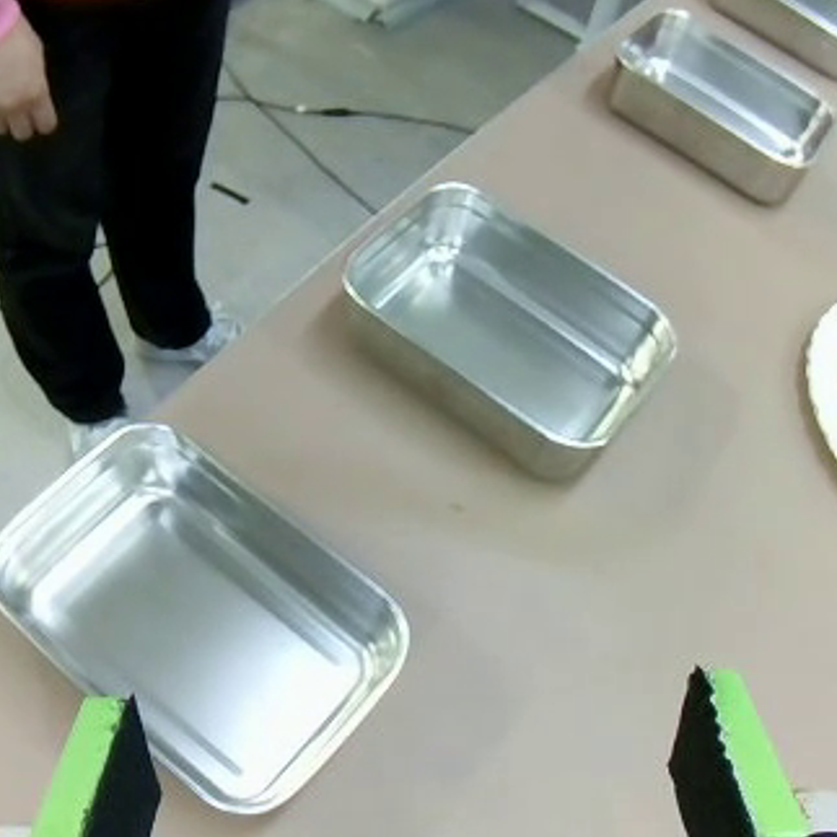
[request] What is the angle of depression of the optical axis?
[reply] approximately 56 degrees
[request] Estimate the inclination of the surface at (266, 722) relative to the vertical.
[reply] approximately 89 degrees
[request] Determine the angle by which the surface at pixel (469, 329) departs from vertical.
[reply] approximately 89 degrees
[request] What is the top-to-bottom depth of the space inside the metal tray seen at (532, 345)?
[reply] approximately 5.3 cm
